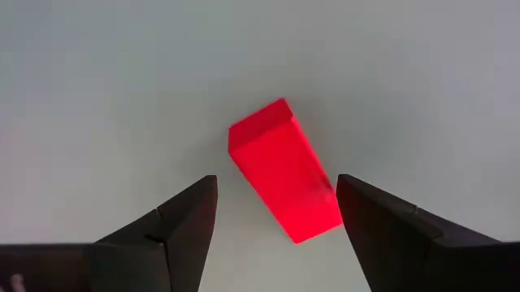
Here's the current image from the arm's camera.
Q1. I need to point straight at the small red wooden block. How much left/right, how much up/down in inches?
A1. left 0.0, up 0.3

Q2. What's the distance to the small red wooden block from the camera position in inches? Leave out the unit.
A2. 4.3

